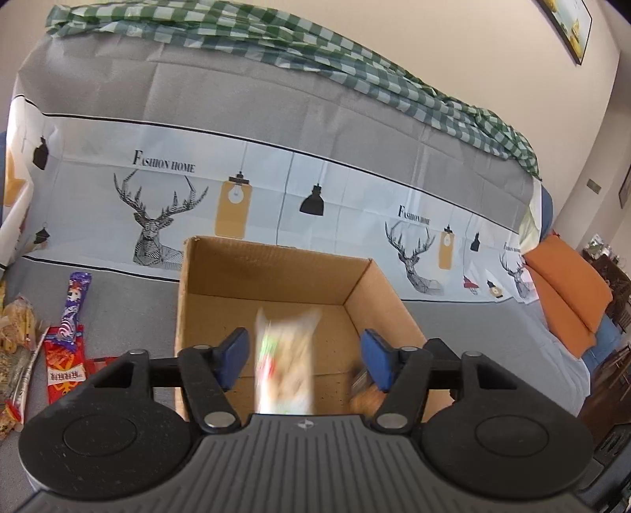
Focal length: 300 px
Between the checked cloth @ 316,51 and the open cardboard box @ 276,272, what's closest to the camera? Format: JSON

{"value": "open cardboard box"}

Depth check: which is nearer the camera, the purple stick @ 75,308 or the surface at 69,215? Format: JSON

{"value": "purple stick @ 75,308"}

Tell me the distance between the camera and the surface at 339,88. Answer in cm. Format: JSON

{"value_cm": 54.4}

How far from the camera would you say the surface at 520,384 is (cm)? Format: JSON

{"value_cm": 6.3}

the surface at 542,194 or the surface at 502,155 nearer to camera
Format: JSON

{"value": "surface at 502,155"}

